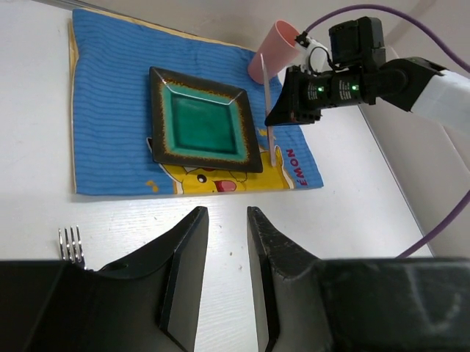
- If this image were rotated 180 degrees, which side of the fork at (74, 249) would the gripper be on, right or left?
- left
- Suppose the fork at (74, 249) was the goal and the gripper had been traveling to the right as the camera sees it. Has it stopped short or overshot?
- overshot
